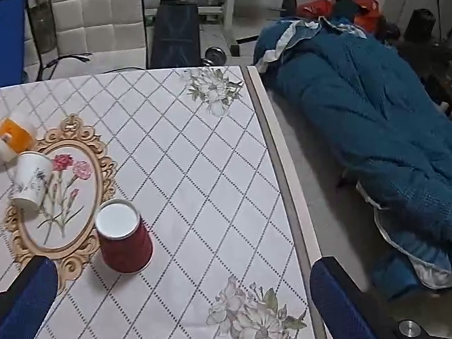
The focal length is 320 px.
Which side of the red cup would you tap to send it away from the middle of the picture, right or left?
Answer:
Right.
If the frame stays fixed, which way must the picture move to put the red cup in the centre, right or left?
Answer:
Right.
